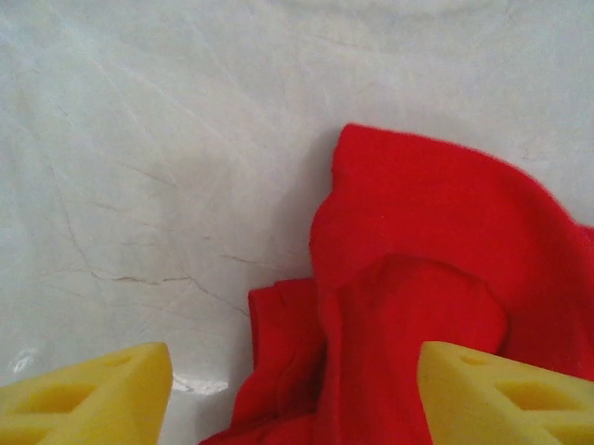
In camera coordinates, the spot at pixel <390, 331> has a depth of 138 mm.
Relative to the camera, the spot at pixel <292, 391> sits at a depth of 140 mm.
The segment joining the spot at pixel <390, 331> and the spot at pixel <87, 273> has a length of 116 mm.
From the spot at pixel <392, 256> to the spot at pixel <216, 19> it is 112 mm.
The segment joining the spot at pixel <69, 162> and the spot at pixel <292, 391> has a length of 119 mm.
As far as I can tell, the spot at pixel <216, 19> is 138 mm from the camera.
The distance between the camera and the spot at pixel <69, 162> comes out to 130 mm.
